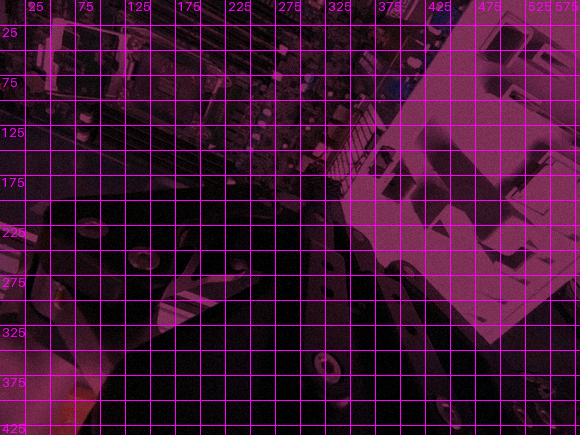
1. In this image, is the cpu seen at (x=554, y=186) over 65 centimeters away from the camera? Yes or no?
no
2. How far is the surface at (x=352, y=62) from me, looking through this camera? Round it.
Around 31 centimeters.
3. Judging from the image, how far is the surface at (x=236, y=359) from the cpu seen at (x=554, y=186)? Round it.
Around 42 centimeters, point to point.
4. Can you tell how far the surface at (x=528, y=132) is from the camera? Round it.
It's roughly 35 centimeters from the lens.
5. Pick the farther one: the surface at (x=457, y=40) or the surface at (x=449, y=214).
The surface at (x=449, y=214) is further away.
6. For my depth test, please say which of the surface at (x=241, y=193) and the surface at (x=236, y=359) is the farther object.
The surface at (x=241, y=193) is the farther one.
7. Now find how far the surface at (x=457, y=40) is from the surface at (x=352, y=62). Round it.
The distance is about 16 centimeters.
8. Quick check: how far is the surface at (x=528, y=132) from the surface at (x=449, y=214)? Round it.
roughly 11 centimeters
